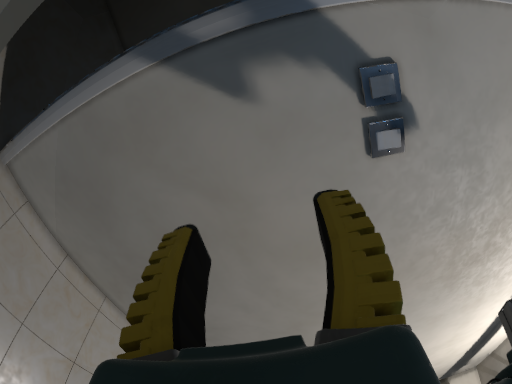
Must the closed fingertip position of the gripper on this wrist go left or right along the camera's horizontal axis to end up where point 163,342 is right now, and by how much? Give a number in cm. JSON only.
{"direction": "left", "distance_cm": 3.0}

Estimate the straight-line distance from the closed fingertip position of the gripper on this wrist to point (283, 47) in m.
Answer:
0.425

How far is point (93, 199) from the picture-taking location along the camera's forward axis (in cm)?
69.7

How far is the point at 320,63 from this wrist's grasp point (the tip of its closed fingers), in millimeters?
428

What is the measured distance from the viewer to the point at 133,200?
680mm

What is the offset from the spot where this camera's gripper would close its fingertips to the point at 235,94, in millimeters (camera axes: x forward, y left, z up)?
(358, 44, 223)

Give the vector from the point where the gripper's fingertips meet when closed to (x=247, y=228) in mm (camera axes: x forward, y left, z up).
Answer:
(554, 25, -76)

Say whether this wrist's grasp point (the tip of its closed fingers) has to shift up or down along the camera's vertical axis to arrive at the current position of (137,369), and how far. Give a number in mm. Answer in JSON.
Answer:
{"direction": "down", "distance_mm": 17}

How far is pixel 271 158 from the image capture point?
570 mm

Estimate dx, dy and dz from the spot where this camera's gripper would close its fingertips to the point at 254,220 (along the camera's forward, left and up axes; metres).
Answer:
(0.536, 0.006, -0.052)

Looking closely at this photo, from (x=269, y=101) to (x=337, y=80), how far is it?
145mm

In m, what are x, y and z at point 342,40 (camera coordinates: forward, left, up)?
(0.413, -0.166, 0.291)

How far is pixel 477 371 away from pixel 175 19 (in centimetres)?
448.1

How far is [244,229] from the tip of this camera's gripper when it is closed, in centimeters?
56.4

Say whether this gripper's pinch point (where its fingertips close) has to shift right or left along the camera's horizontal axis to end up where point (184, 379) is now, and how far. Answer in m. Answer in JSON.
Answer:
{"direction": "left", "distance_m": 0.016}

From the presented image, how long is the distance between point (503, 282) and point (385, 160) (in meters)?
1.087

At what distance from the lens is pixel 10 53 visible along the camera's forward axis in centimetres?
63.7

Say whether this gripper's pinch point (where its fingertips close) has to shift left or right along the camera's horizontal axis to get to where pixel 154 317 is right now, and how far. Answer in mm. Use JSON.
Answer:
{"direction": "left", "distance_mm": 36}

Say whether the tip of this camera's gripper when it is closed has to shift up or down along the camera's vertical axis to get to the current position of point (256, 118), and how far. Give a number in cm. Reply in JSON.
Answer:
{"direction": "up", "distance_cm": 17.8}

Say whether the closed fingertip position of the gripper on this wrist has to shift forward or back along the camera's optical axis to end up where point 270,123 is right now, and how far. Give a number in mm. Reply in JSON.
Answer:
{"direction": "forward", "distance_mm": 387}
